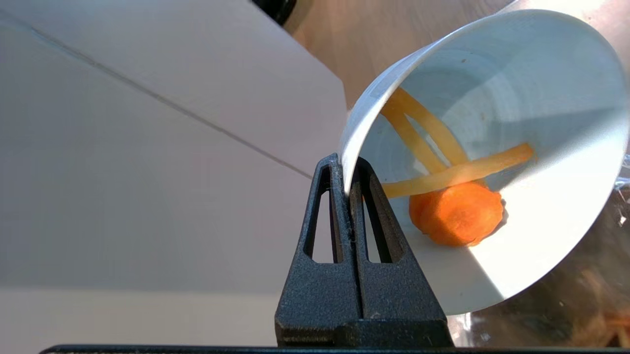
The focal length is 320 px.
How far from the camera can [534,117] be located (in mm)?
148

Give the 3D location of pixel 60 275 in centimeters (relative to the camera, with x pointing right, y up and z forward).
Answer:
(-19.0, -7.0, 24.0)

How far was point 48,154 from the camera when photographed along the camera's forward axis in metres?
0.27

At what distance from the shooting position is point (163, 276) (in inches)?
11.68

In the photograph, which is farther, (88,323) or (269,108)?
(269,108)

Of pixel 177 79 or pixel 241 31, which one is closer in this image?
pixel 177 79

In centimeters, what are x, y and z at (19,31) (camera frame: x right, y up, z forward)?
(-26.5, 13.6, 29.1)

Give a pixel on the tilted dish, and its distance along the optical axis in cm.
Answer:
(541, 88), 13.6 cm

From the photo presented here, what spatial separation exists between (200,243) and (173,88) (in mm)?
199

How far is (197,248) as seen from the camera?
334 mm

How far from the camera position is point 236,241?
0.38 meters

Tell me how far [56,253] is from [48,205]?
3.9cm

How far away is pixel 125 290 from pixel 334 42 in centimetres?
99.2

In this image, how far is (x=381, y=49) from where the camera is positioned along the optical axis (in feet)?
2.92

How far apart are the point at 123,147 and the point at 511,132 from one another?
1.079ft

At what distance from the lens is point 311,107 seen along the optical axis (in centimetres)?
65.4

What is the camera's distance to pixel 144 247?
0.29 meters

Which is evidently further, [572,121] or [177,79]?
[177,79]
